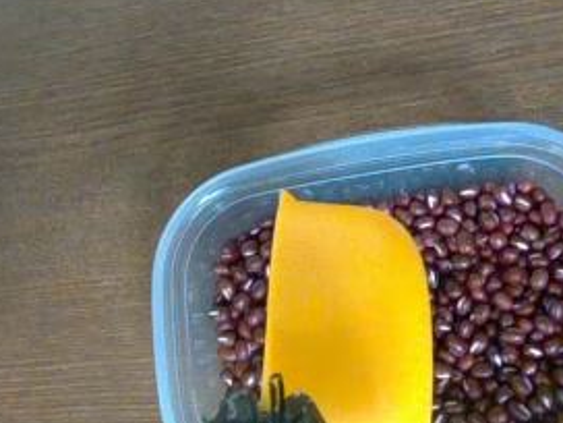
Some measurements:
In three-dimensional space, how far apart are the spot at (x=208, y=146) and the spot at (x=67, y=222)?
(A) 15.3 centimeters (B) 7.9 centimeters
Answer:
B
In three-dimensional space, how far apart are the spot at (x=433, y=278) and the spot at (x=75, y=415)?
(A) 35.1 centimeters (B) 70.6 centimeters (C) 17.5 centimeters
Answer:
C
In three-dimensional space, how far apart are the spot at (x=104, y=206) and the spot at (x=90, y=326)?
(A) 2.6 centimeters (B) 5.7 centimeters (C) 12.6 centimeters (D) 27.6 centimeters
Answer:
B
